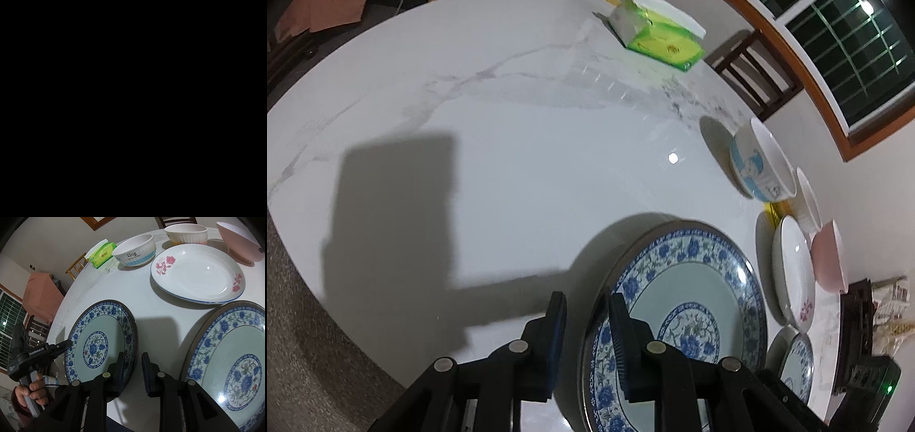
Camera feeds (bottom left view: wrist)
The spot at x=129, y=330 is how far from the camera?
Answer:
14.7 centimeters.
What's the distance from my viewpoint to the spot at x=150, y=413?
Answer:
9.9 centimeters.
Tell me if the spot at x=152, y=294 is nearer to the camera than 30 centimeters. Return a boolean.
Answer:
True
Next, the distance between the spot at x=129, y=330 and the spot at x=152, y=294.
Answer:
7.8 centimeters.
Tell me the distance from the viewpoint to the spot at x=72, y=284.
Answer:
50.7 centimeters.
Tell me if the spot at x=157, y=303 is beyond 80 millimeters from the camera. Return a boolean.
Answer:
True
